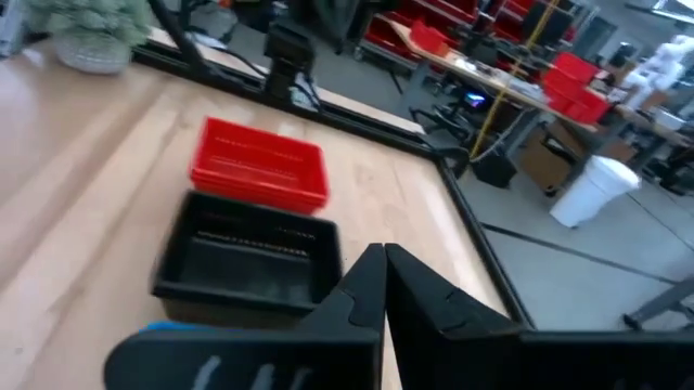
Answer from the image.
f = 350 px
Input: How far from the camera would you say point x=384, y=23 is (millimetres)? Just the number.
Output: 4072
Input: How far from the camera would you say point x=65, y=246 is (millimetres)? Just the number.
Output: 305
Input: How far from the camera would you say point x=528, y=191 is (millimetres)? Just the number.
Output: 3404
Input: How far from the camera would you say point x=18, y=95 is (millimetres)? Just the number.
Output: 420
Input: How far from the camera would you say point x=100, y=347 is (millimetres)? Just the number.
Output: 259
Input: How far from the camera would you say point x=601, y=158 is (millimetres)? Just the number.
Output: 2979
